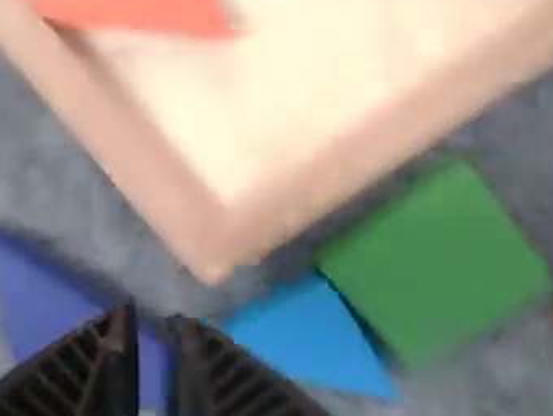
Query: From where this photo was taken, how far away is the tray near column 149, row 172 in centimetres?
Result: 14.5
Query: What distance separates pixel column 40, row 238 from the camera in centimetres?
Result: 15.5
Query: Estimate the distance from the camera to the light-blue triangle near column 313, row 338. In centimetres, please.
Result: 16.3
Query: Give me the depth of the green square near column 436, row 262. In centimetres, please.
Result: 16.2
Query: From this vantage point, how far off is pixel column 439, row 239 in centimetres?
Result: 16.0
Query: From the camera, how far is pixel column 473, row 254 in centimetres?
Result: 16.2
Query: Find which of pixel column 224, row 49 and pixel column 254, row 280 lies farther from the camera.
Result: pixel column 254, row 280
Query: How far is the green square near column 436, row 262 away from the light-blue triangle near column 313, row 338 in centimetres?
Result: 3.0
